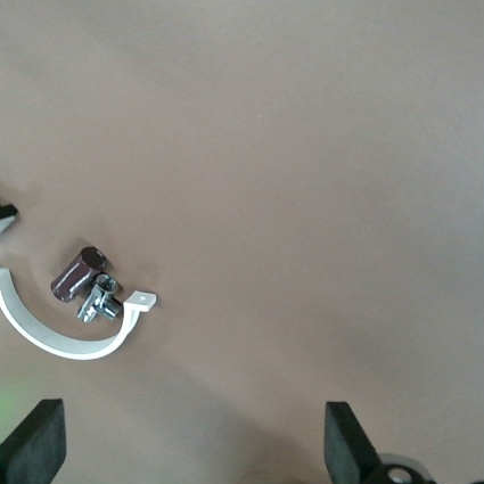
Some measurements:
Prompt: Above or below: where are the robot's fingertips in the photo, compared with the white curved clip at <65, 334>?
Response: below

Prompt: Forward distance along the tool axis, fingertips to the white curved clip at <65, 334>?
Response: about 0.343 m

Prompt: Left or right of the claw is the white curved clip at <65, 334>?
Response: left

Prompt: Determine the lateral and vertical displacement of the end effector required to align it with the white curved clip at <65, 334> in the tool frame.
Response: left by 0.172 m, then down by 0.056 m

